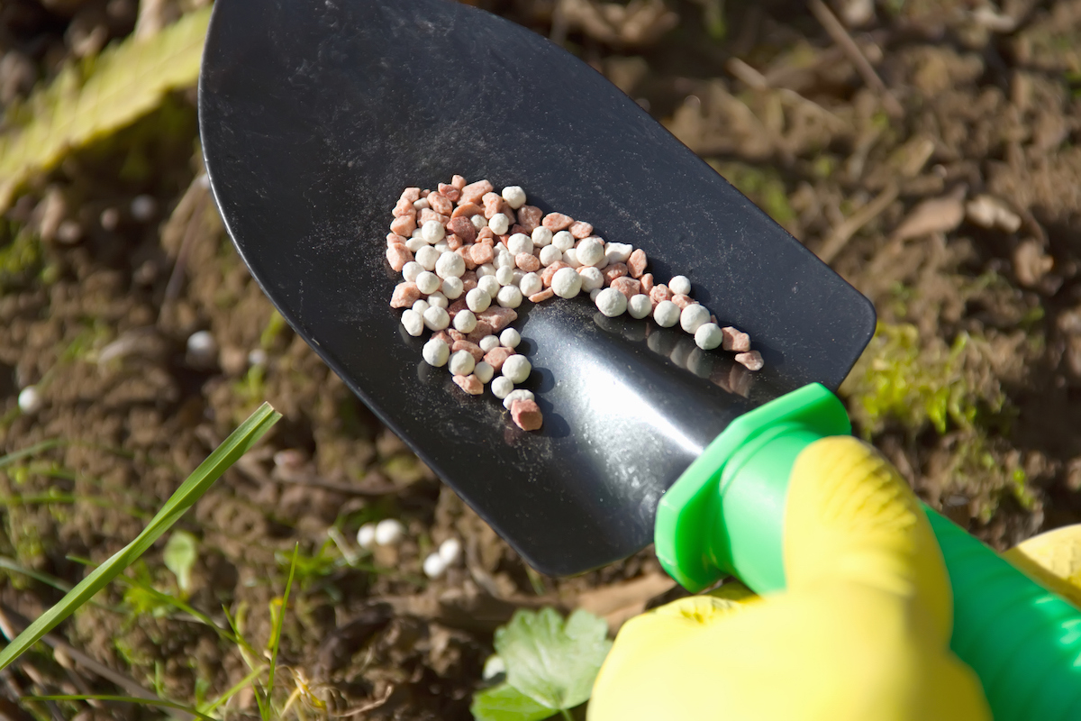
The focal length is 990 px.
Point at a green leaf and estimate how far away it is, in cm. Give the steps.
Position in the image: (553, 655)
Endpoints: (495, 648), (604, 661)
Size in the image = sqrt((604 - 495)**2 + (661 - 648)**2) = 110 px
Actual size ~ 2.1 cm
Depth = focal length * actual size / size in the image = 990 * 2.1 / 110 = 18.9 cm
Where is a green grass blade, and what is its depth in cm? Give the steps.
Position in the image: (281, 623)
Endpoints: (267, 703), (296, 543)
Size in the image = sqrt((296 - 267)**2 + (703 - 543)**2) = 163 px
Actual size ~ 2.9 cm
Depth = focal length * actual size / size in the image = 990 * 2.9 / 163 = 17.6 cm
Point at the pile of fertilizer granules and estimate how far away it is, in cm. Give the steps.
Position in the image: (513, 269)
Endpoints: (387, 256), (760, 357)
Size in the image = sqrt((760 - 387)**2 + (357 - 256)**2) = 386 px
Actual size ~ 7.5 cm
Depth = focal length * actual size / size in the image = 990 * 7.5 / 386 = 19.2 cm
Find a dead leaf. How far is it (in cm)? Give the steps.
Position in the image: (623, 597)
Endpoints: (579, 607), (675, 581)
Size in the image = sqrt((675 - 579)**2 + (607 - 581)**2) = 99 px
Actual size ~ 2.1 cm
Depth = focal length * actual size / size in the image = 990 * 2.1 / 99 = 21.0 cm
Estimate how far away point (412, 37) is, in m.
0.204
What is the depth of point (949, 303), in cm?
22.9
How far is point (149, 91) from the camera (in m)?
0.258
